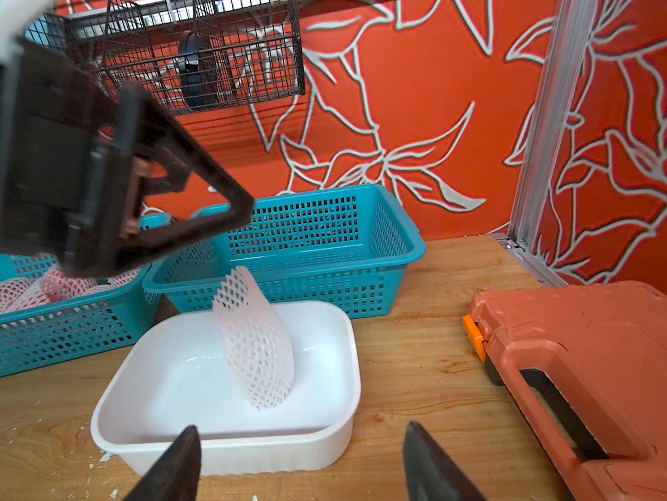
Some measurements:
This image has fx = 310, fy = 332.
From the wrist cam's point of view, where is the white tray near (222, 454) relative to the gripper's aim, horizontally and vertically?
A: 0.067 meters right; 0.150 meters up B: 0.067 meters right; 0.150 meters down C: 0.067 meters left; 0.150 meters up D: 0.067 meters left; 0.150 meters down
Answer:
D
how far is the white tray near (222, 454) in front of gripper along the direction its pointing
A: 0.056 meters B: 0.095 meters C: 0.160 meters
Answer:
B
